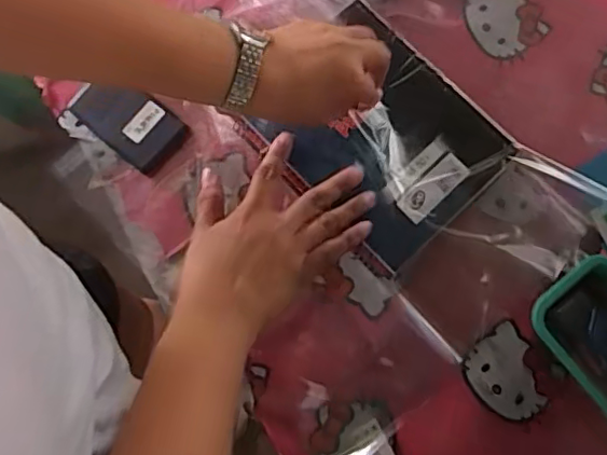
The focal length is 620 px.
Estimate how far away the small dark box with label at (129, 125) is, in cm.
58.7
